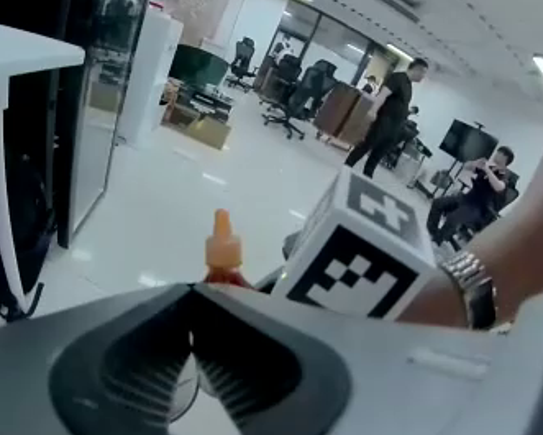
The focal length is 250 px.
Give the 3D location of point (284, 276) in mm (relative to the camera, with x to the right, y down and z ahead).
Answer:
(8, 33, 144)

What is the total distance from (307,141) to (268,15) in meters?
2.49

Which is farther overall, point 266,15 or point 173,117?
point 266,15

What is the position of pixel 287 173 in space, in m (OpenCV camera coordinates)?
(0.160, -0.405, 2.348)

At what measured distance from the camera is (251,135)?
2.70 meters

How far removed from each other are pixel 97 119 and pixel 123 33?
26.7cm

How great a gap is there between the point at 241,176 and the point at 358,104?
2.97 metres

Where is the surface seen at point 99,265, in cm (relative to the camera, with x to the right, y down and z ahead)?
(-58.9, 19.9, 74.2)

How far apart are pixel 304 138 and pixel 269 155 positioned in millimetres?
1487

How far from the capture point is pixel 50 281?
1.917ft

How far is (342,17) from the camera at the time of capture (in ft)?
12.72

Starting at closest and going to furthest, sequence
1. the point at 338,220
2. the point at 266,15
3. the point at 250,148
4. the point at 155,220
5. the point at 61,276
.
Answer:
the point at 338,220 → the point at 61,276 → the point at 155,220 → the point at 250,148 → the point at 266,15

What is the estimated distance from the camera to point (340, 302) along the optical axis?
138 millimetres

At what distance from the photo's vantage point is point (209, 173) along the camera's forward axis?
5.323ft

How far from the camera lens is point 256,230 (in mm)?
1442

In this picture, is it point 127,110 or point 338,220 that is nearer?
point 338,220

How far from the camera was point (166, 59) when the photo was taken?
1174 millimetres

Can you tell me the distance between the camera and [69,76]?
14.49 inches

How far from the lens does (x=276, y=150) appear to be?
271.0 centimetres

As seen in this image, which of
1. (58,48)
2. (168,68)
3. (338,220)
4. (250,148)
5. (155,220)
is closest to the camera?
(338,220)

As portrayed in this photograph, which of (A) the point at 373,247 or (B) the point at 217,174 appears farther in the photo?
(B) the point at 217,174

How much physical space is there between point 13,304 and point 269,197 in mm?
1584

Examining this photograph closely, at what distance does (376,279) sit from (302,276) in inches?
1.46
